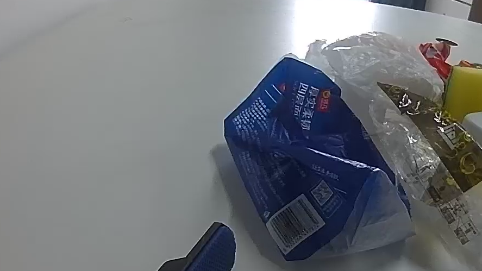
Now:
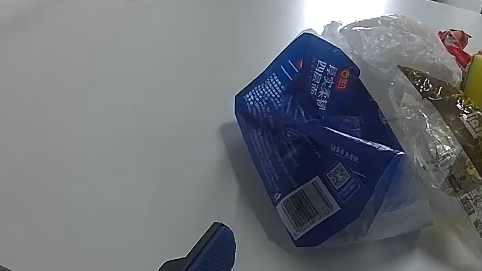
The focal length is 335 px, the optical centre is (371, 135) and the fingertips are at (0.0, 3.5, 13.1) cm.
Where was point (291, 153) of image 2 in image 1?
[278, 174]
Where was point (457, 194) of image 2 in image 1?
[437, 204]
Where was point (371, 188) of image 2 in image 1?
[352, 204]
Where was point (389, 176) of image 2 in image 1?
[367, 192]
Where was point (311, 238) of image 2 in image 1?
[300, 252]
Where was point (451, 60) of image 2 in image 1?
[431, 72]
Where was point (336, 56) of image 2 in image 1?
[317, 78]
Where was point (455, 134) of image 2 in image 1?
[434, 146]
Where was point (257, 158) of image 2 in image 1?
[246, 179]
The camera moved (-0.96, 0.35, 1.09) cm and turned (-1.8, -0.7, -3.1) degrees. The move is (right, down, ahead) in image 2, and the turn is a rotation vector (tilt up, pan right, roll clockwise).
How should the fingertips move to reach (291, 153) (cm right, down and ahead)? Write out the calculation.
In image 1: (278, 174)
Lens distortion: too large to triangulate
Estimated depth ≈ 18.9 cm
Right of the camera = (x - centre x) · depth / focal length = (291 - 371) · 18.9 / 335 = -4.5 cm
Down from the camera = (y - centre y) · depth / focal length = (153 - 135) · 18.9 / 335 = 1.0 cm
From the fingertips = (right, down, depth) - fingertips = (-4.5, 1.0, 18.9) - (0.0, 3.5, 13.1) = (-4.5, -2.5, 5.8) cm
Between the fingers? no
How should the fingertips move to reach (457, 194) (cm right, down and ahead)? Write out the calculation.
In image 1: (437, 204)
Lens distortion: small
Corrected for the turn = (437, 204) rotated by (1.8, 0.7, 3.1) degrees = (437, 197)
Shift in x = 437 - 457 = -20 px
Pixels from centre = 437 - 371 = 66 px
Depth = (focal length · move right - pixels from centre · move ahead) / shift = (335 · (-0.96) - 66 · 1.09) / (-20) = (-321.6 - 71.94) / (-20) = -393.54 / (-20) = 19.7 cm
Right of the camera = (x - centre x) · depth / focal length = (457 - 371) · 19.7 / 335 = 5.1 cm
Down from the camera = (y - centre y) · depth / focal length = (194 - 135) · 19.7 / 335 = 3.5 cm
From the fingertips = (right, down, depth) - fingertips = (5.1, 3.5, 19.7) - (0.0, 3.5, 13.1) = (5.1, 0.0, 6.6) cm
Between the fingers? no
